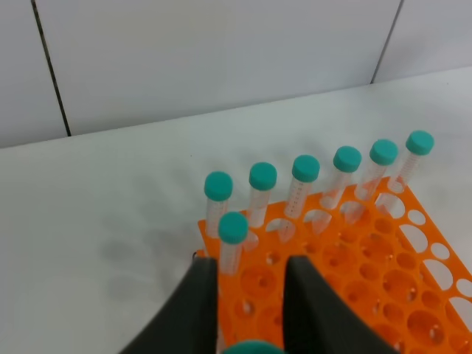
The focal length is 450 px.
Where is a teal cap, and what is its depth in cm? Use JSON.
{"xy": [420, 143], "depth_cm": 37.6}
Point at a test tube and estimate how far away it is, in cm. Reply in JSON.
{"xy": [218, 184], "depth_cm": 32.6}
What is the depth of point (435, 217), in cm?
47.7
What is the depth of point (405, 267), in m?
0.396
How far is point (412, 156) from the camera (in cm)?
38.6
